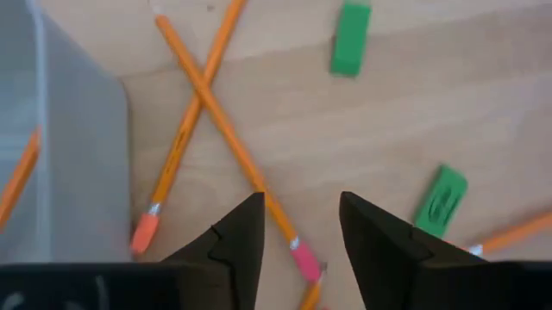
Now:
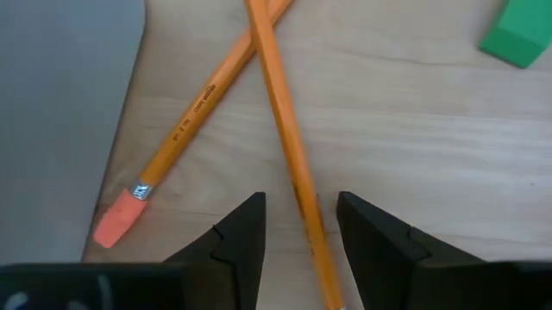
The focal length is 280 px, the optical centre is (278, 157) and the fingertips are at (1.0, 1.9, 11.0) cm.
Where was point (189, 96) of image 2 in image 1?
[169, 142]
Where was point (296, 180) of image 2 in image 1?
[250, 176]
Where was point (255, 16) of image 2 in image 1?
[197, 83]
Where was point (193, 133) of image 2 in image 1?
[178, 165]
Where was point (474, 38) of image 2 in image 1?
[326, 66]
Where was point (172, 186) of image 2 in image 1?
[173, 202]
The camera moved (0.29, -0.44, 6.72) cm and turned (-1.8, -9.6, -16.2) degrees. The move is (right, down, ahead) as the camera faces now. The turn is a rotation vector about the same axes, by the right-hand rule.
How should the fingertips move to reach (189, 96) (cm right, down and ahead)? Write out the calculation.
Same point in image 1: (169, 142)
Lens distortion: small
Corrected for the turn = (169, 142) rotated by (1.8, 9.6, 16.2) degrees = (228, 112)
Disparity in x = 228 - 189 = 39 px
Pixels from centre = 228 - 278 = -50 px
Depth = (focal length * move right - pixels from centre * move ahead) / disparity = (280 * 0.29 - (-50) * 6.72) / 39 = (81.2 - (-336)) / 39 = 417.2 / 39 = 10.7 cm
Right of the camera = (x - centre x) * depth / focal length = (189 - 278) * 10.7 / 280 = -3.4 cm
Down from the camera = (y - centre y) * depth / focal length = (96 - 157) * 10.7 / 280 = -2.3 cm
From the fingertips = (right, down, depth) - fingertips = (-3.4, -2.3, 10.7) - (1.0, 1.9, 11.0) = (-4.4, -4.2, -0.3) cm
If I closed now, would that point be between the fingertips? no
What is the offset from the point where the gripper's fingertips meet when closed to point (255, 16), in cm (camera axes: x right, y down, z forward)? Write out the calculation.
Same point in image 1: (197, 83)
Lens distortion: small
Corrected for the turn = (197, 83) rotated by (1.8, 9.6, 16.2) degrees = (269, 63)
Disparity in y = 63 - 16 = 47 px
Pixels from centre = 63 - 157 = -94 px
Depth = (focal length * move down - pixels from centre * move ahead) / disparity = (280 * (-0.44) - (-94) * 6.72) / 47 = (-123.2 - (-631.68)) / 47 = 508.48 / 47 = 10.8 cm
Right of the camera = (x - centre x) * depth / focal length = (255 - 278) * 10.8 / 280 = -0.9 cm
Down from the camera = (y - centre y) * depth / focal length = (16 - 157) * 10.8 / 280 = -5.4 cm
From the fingertips = (right, down, depth) - fingertips = (-0.9, -5.4, 10.8) - (1.0, 1.9, 11.0) = (-1.9, -7.3, -0.2) cm
If I closed now, would that point be between the fingertips? no
